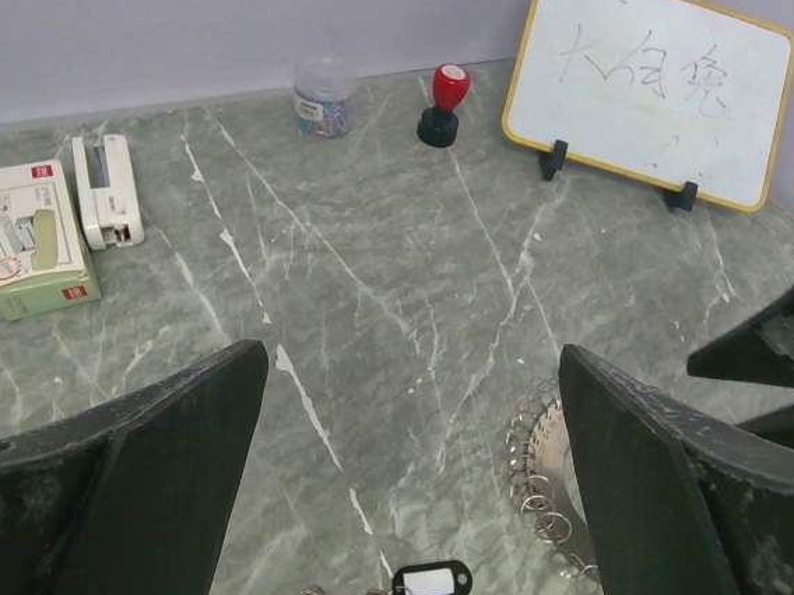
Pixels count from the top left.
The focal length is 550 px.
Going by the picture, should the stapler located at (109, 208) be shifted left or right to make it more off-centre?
Left
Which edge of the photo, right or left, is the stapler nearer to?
Left
